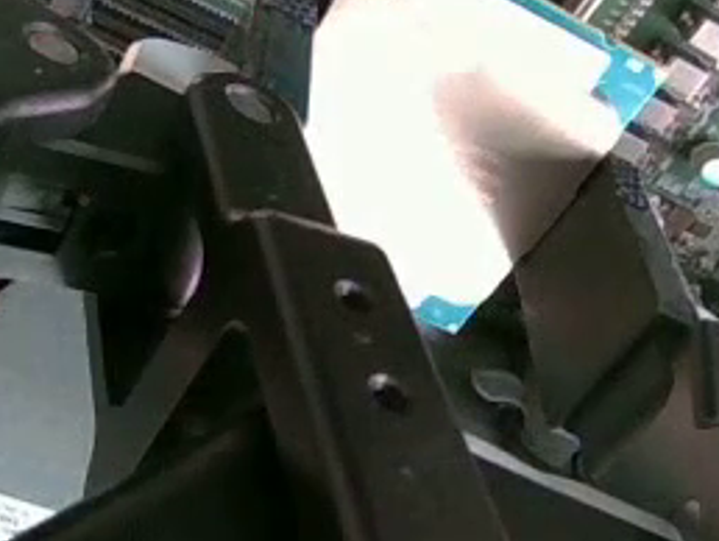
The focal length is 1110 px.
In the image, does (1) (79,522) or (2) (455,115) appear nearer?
(1) (79,522)

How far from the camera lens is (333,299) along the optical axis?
0.087 m

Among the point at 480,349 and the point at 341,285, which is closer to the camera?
the point at 341,285

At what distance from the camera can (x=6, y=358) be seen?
0.681ft

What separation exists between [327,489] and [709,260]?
22.8 cm

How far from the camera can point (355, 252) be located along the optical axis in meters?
0.094

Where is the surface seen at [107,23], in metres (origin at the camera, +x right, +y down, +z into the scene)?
(-0.055, -0.054, 0.237)

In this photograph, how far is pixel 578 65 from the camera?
0.490ft

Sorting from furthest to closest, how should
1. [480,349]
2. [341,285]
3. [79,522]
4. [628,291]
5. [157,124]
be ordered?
1. [480,349]
2. [628,291]
3. [157,124]
4. [341,285]
5. [79,522]

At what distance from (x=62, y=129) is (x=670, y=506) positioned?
0.068 meters

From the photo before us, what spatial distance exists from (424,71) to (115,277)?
54mm

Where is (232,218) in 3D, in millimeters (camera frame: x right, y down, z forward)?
(-11, -5, 95)

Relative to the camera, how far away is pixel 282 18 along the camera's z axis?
13.8 centimetres

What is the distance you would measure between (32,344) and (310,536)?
15.4 cm

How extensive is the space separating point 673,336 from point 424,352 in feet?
0.177

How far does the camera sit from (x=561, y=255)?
15.4cm

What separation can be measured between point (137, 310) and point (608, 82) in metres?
0.077

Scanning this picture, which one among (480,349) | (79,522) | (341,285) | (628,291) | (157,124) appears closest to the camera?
(79,522)

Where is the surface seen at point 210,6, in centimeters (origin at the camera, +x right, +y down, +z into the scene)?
(-3.2, -5.7, 23.5)

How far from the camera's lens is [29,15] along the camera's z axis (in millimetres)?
106

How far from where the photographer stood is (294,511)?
2.96 inches

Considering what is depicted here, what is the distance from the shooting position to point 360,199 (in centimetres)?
15.2

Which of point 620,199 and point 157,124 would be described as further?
point 620,199
